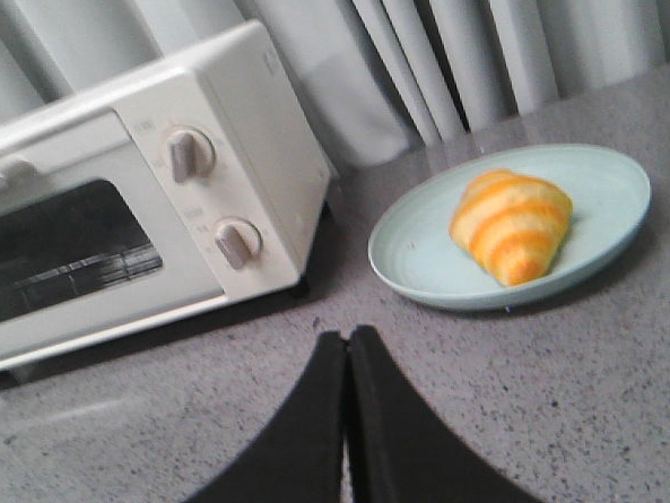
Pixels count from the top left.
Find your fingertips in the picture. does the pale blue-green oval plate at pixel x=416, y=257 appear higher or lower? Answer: higher
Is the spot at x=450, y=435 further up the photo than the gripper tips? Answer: no
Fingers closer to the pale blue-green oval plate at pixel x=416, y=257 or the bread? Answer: the bread
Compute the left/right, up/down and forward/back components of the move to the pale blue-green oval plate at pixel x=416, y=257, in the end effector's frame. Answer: right by 5.5 cm / down by 11.0 cm / forward by 29.9 cm
